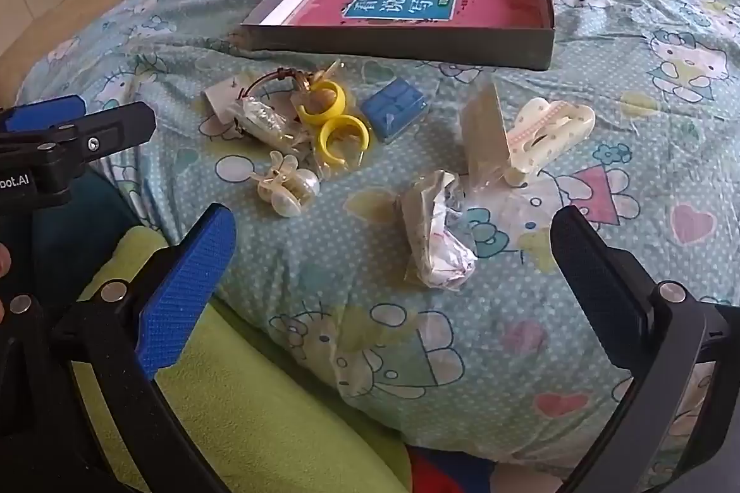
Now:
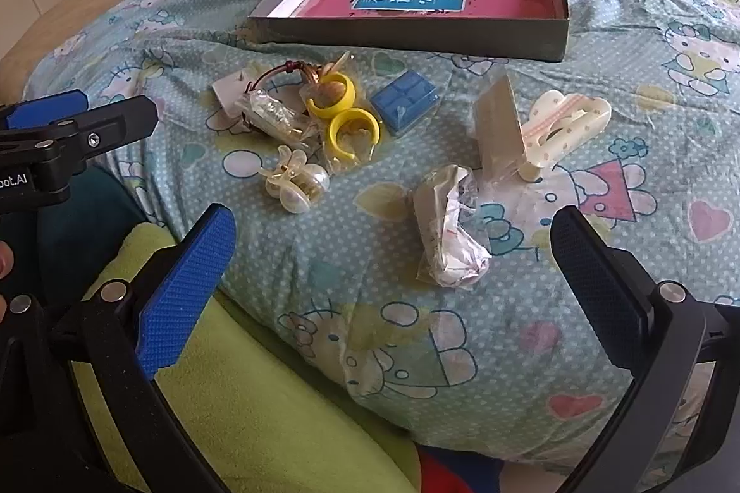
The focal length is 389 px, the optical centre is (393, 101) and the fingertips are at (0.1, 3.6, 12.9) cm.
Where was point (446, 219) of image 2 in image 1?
[433, 222]
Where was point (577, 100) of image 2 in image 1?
[562, 107]
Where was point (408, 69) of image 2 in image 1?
[397, 77]
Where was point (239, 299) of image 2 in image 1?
[231, 302]
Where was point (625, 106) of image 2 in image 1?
[610, 113]
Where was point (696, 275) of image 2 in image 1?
[679, 277]
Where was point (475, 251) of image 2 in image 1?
[461, 254]
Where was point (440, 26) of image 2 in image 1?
[428, 35]
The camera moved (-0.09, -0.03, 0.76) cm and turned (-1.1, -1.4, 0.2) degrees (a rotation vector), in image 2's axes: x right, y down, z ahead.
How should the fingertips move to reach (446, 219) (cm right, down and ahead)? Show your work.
In image 1: (433, 222)
Lens distortion: small
Corrected for the turn = (433, 222) rotated by (1.1, 1.4, -0.2) degrees = (443, 214)
Shift in y = 214 - 219 = -5 px, too small to triangulate
Estimated depth ~ 20.5 cm
Right of the camera ~ 2.9 cm
Down from the camera ~ 6.4 cm
Offset = (right, down, depth) - fingertips = (2.9, 6.4, 20.5) - (0.1, 3.6, 12.9) = (2.8, 2.8, 7.6) cm
Would closing now pinch that exact spot? no
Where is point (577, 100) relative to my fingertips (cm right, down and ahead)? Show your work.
In image 1: (562, 107)
Lens distortion: too large to triangulate
Estimated depth ~ 24.9 cm
Right of the camera ~ 12.8 cm
Down from the camera ~ -0.1 cm
Offset = (right, down, depth) - fingertips = (12.8, -0.1, 24.9) - (0.1, 3.6, 12.9) = (12.7, -3.7, 12.0) cm
Would closing now pinch that exact spot? no
